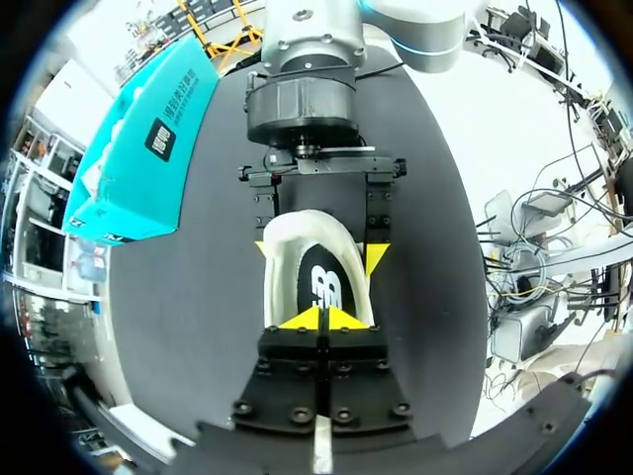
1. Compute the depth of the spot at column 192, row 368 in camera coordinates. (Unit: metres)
The camera is 0.212 m from the spot at column 192, row 368.
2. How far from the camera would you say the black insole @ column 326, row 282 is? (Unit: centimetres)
I'd say 17.5 cm.
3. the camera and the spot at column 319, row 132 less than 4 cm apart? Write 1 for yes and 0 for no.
0
